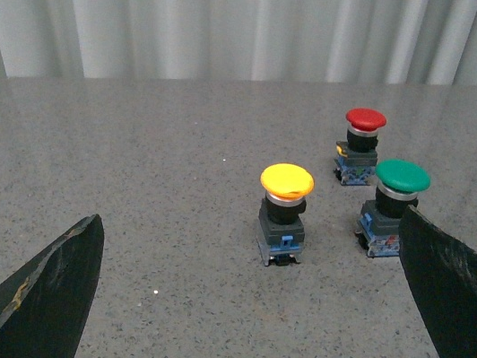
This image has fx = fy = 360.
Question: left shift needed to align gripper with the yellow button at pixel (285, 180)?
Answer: No

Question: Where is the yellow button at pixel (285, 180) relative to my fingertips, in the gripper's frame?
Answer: Right by 1.7 inches / down by 3.2 inches / forward by 5.2 inches

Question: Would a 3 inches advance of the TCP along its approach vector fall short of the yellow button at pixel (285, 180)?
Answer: Yes

